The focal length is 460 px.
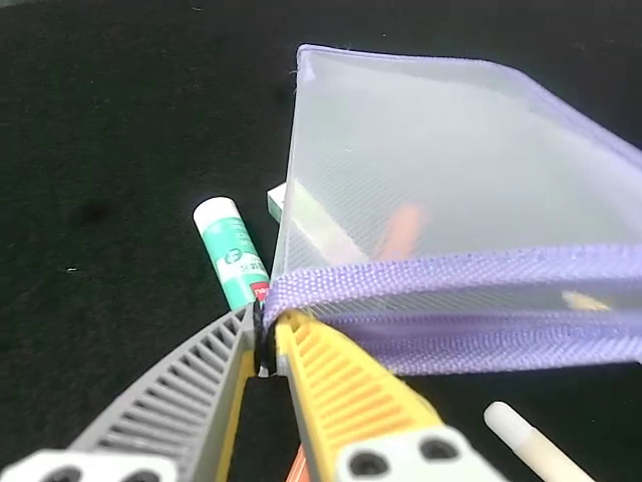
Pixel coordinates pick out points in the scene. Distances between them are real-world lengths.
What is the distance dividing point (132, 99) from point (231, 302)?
0.515 ft

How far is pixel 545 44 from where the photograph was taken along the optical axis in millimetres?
319

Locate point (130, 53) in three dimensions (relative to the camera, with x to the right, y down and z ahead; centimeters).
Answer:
(-11.6, -11.7, 29.7)

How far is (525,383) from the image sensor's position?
0.188 m

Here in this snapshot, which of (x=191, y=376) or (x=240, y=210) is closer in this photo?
(x=191, y=376)

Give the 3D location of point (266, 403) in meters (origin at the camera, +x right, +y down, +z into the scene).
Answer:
(-0.017, 0.066, 0.181)

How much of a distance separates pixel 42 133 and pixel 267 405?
196 millimetres

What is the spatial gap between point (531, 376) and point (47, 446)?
0.625 ft

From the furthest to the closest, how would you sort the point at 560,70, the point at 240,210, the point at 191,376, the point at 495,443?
the point at 560,70, the point at 240,210, the point at 495,443, the point at 191,376

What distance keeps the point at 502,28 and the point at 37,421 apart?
0.359 meters

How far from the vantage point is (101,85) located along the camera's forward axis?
0.278m

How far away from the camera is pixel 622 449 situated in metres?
0.175

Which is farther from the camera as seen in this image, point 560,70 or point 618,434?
point 560,70

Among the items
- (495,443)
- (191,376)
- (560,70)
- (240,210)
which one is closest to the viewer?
(191,376)

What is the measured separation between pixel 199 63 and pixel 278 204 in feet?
0.458

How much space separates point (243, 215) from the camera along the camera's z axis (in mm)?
229

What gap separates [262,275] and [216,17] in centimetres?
22.0

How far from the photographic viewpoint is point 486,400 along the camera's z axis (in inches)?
7.25

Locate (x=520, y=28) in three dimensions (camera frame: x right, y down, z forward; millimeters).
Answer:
(150, -147, 328)

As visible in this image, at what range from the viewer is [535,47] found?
316 mm

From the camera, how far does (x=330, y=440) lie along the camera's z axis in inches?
3.18

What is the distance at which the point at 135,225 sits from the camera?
0.224 m

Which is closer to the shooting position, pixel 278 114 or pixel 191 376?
pixel 191 376
